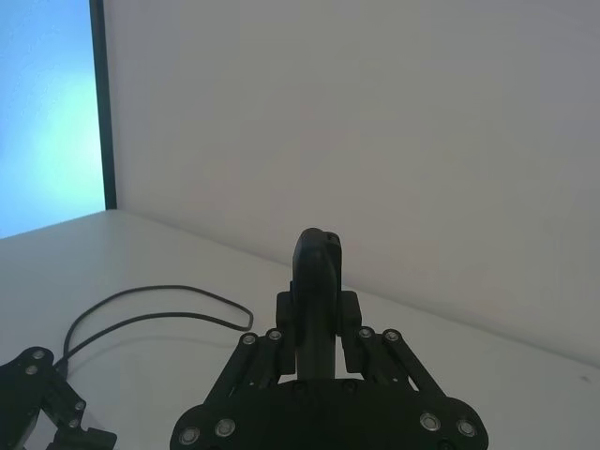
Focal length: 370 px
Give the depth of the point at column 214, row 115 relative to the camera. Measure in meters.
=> 0.65
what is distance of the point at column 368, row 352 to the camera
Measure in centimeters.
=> 14
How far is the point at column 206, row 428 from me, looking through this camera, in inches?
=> 4
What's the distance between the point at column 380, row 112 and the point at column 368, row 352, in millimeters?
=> 448
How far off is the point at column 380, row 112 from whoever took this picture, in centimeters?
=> 53
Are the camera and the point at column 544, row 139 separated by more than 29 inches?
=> No.
